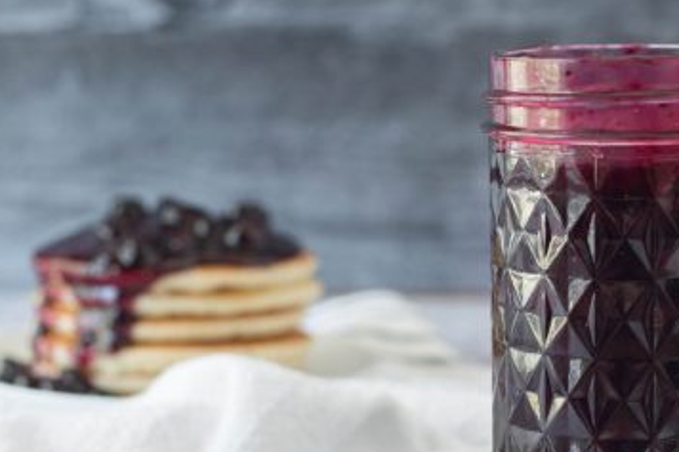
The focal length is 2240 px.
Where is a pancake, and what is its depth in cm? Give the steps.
Location: (168, 294)
Endpoints: (39, 313), (313, 271)
Size in pixels = √((313 - 39)² + (313 - 271)²) = 277 px
Real size ≈ 10.3 cm
Distance from the camera = focal length × real size / size in pixels = 2240 × 10.3 / 277 = 83.3 cm
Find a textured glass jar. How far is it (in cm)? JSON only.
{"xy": [628, 321], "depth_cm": 49.9}
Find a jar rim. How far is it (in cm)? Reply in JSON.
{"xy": [626, 69], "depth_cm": 48.3}
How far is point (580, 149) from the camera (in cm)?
49.5
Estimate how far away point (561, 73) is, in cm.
48.8
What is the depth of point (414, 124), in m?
1.152
